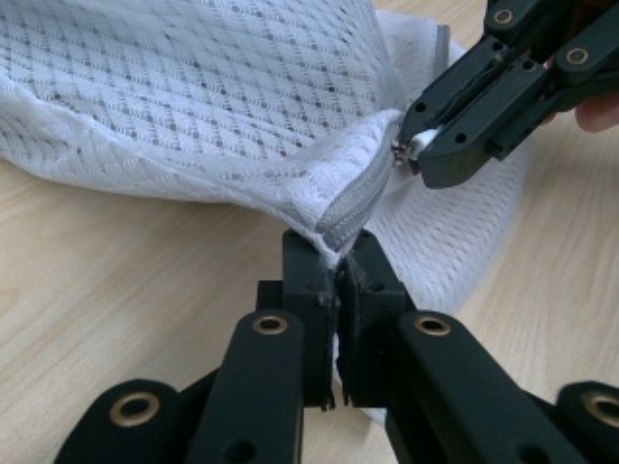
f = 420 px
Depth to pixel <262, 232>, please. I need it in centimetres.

I'd say 17 centimetres.

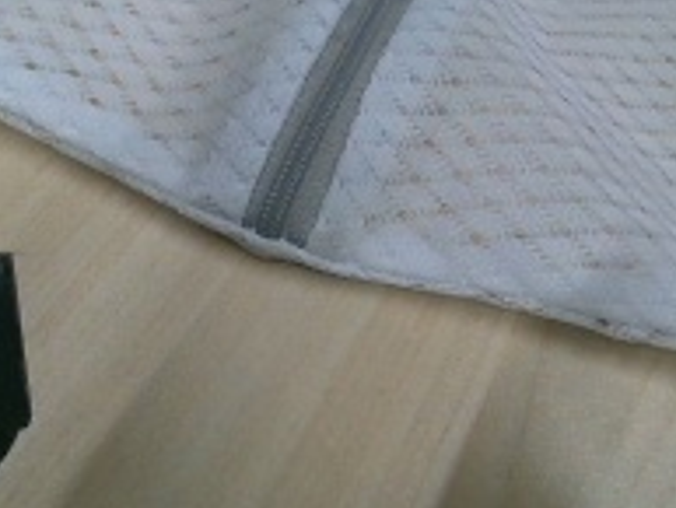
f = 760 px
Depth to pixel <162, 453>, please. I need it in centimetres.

I'd say 12 centimetres.

